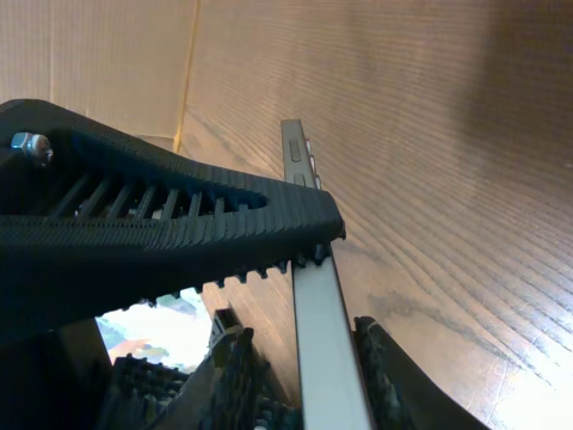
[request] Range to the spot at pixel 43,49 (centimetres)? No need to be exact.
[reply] About 60 centimetres
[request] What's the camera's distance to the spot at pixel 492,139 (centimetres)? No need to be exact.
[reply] About 20 centimetres
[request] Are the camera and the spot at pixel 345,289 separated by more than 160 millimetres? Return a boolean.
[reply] True
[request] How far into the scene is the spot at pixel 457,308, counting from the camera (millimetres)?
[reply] About 220 millimetres
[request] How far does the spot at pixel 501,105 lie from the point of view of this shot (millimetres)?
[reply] About 199 millimetres
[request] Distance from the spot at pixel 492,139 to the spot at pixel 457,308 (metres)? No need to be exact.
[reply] About 0.10 metres
